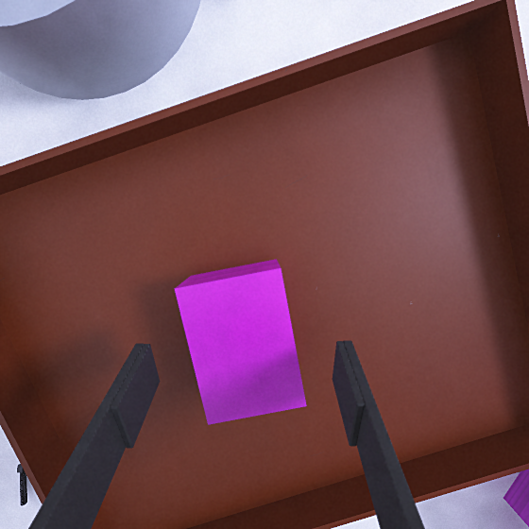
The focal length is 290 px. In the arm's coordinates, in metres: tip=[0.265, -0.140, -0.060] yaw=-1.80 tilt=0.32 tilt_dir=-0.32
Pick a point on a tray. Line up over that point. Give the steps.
Tray: at (359, 247)
Where the gripper would land: (244, 359)
Error right in the image ≈ 0.054 m
Error up in the image ≈ 0.041 m
Image right, in the arm's axes = (cos(yaw), sin(yaw)) = (cos(-1.80), sin(-1.80)) = (-0.227, -0.974)
Image up, in the arm's axes = (-sin(yaw), cos(yaw)) = (0.974, -0.227)
Move = error right × image right + error up × image up = 0.054 × (-0.227, -0.974) + 0.041 × (0.974, -0.227) = (0.028, -0.062) m
New position = tip + move = (0.265, -0.140) + (0.028, -0.062) = (0.293, -0.202) m
Length of the move = √(0.028² + (-0.062)²) = 0.068 m
Lined up before the move (within 0.02 m)? 0.068 ≥ 0.02, so no
